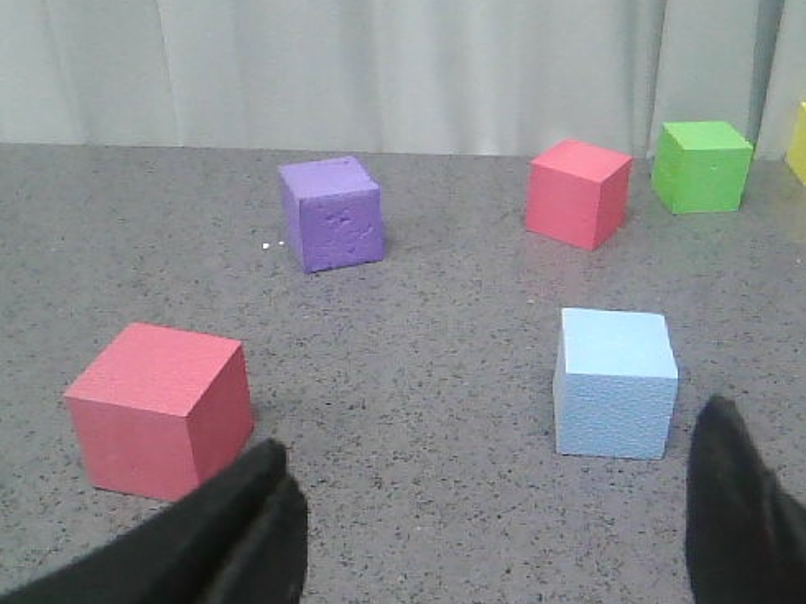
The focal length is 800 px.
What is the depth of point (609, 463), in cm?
44.6
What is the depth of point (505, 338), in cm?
53.5
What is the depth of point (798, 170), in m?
0.778
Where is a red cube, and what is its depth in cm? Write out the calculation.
Location: (160, 404)
Edge pixels: (64, 396), (251, 428)
Apparent size = sqrt((251 - 64)^2 + (428 - 396)^2) = 190 px
Physical size ≈ 9.2 cm
Distance = focal length * physical size / apparent size = 800 * 9.2 / 190 = 38.7 cm
